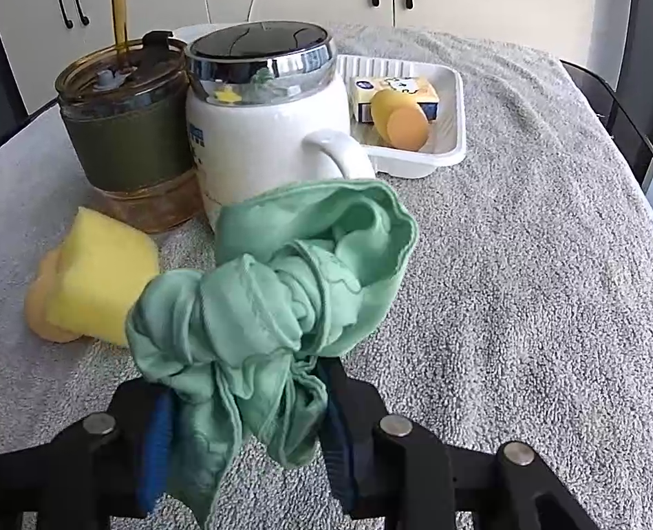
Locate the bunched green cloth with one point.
(x=279, y=285)
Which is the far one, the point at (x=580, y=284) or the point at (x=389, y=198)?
point at (x=580, y=284)
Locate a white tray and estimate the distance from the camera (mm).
(x=451, y=133), 302 mm
